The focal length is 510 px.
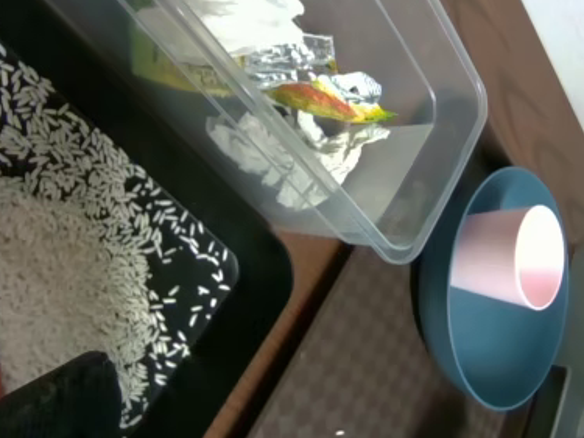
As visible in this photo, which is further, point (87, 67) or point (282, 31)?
point (282, 31)

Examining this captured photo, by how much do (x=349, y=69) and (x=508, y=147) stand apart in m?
0.251

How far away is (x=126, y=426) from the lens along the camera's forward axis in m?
0.268

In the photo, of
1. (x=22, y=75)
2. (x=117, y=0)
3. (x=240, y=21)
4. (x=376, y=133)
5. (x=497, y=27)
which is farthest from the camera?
(x=497, y=27)

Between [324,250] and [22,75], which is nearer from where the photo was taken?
[22,75]

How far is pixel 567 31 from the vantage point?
20.20 inches

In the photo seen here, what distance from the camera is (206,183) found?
27.9cm

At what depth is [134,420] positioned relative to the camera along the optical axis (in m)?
0.270

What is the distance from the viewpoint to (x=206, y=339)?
290 millimetres

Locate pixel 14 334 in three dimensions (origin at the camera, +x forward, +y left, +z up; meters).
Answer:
(0.234, 0.118, -0.049)

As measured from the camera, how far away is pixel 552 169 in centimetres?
55.7

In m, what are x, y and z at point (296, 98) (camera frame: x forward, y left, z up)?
(0.273, -0.003, 0.065)

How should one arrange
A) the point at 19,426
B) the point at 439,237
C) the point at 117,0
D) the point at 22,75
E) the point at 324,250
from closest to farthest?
the point at 19,426 < the point at 117,0 < the point at 22,75 < the point at 324,250 < the point at 439,237

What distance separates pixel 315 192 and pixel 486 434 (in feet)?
1.188

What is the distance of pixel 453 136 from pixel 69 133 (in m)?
0.206

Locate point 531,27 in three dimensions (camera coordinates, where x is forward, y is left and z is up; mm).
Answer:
(526, -267, 214)

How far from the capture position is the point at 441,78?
299 millimetres

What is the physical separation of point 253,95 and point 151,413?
0.574 ft

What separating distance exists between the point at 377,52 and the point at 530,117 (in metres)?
0.301

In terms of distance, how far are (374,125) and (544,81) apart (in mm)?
365

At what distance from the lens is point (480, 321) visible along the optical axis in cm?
45.0

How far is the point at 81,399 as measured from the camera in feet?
0.303

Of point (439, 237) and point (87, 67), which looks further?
point (439, 237)
